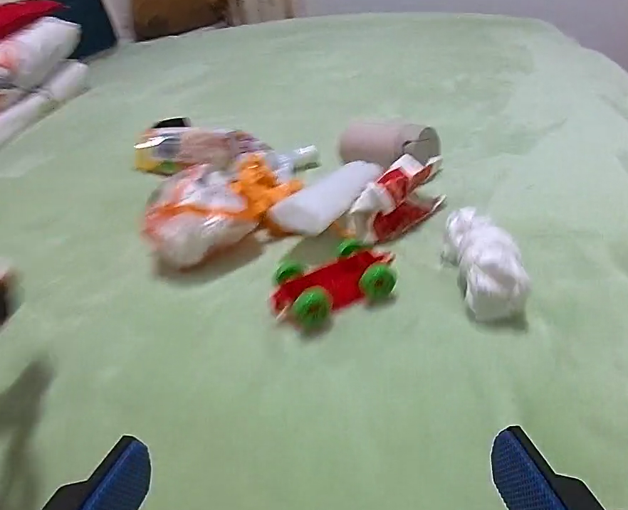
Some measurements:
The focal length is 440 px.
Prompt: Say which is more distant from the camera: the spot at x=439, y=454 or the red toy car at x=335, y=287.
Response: red toy car at x=335, y=287

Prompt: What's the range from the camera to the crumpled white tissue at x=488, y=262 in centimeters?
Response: 20.5

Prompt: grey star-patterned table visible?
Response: no

